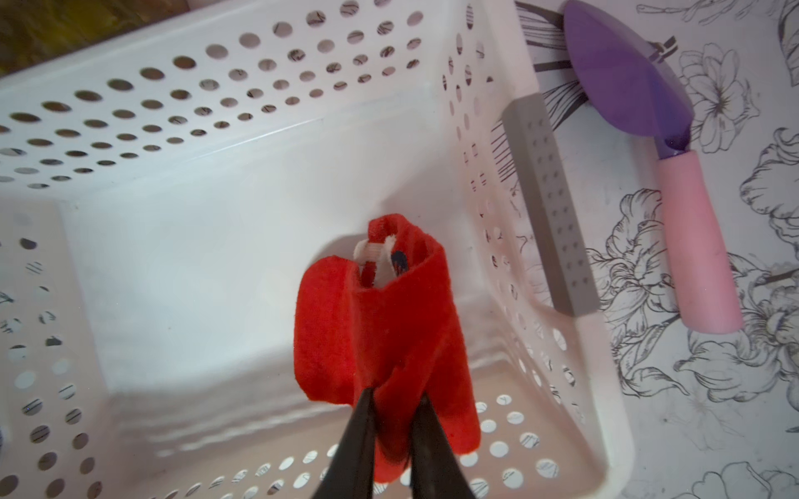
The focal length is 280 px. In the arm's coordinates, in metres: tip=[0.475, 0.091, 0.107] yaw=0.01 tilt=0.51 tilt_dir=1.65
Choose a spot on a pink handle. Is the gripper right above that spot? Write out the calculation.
Pink handle: pixel (708, 304)
Spot straight below the gripper: (393, 404)
Error right in the picture ≈ 0.178 m
Error up in the picture ≈ 0.023 m
Picture right, in the arm's axes = (cos(yaw), sin(yaw)) = (cos(0.01), sin(0.01)) = (1.000, 0.010)
Picture up, in the arm's axes = (-sin(yaw), cos(yaw)) = (-0.010, 1.000)
Move = error right * picture right + error up * picture up = 0.178 * (1.000, 0.010) + 0.023 * (-0.010, 1.000) = (0.178, 0.025) m
Goal = tip + move = (0.475, 0.091) + (0.178, 0.025) = (0.653, 0.116) m
Length of the move = sqrt(0.178^2 + 0.025^2) = 0.180 m
Lined up (within 0.02 m)? 0.180 >= 0.02, so no
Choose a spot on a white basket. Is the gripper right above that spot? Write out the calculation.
White basket: pixel (179, 238)
Spot straight below the gripper: (393, 404)
Error right in the picture ≈ -0.149 m
Error up in the picture ≈ 0.057 m
Picture right, in the arm's axes = (cos(yaw), sin(yaw)) = (cos(0.01), sin(0.01)) = (1.000, 0.010)
Picture up, in the arm's axes = (-sin(yaw), cos(yaw)) = (-0.010, 1.000)
Move = error right * picture right + error up * picture up = -0.149 * (1.000, 0.010) + 0.057 * (-0.010, 1.000) = (-0.150, 0.056) m
Goal = tip + move = (0.475, 0.091) + (-0.150, 0.056) = (0.325, 0.147) m
Length of the move = sqrt((-0.150)^2 + 0.056^2) = 0.160 m
Lined up (within 0.02 m)? 0.160 >= 0.02, so no
